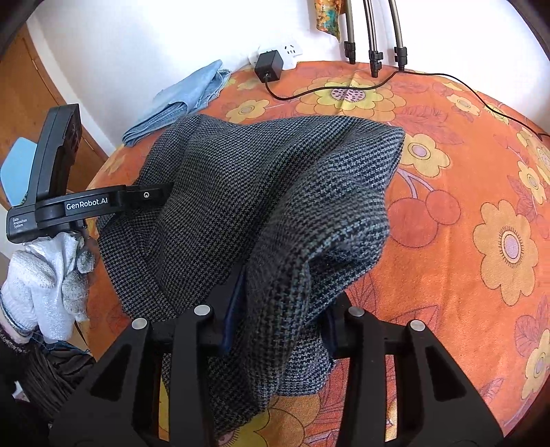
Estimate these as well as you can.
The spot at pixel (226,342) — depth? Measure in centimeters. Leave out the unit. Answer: 6.4
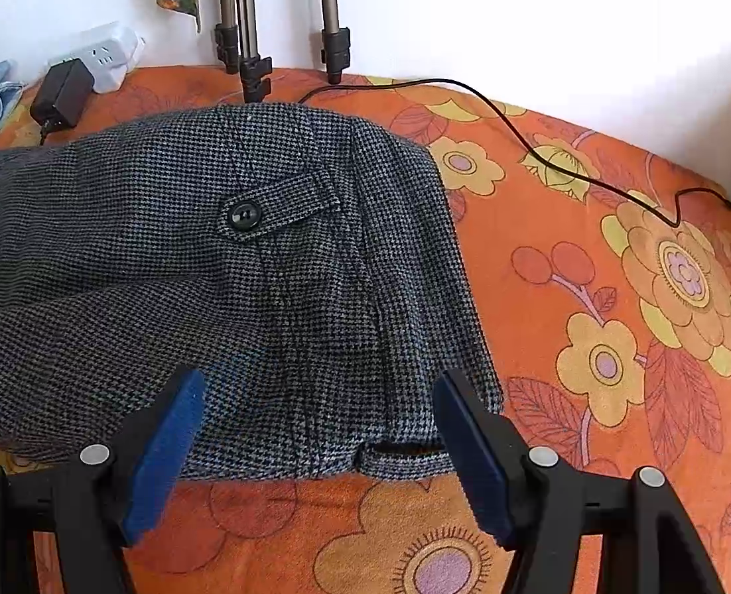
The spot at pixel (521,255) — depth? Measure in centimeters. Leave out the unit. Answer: 24.4
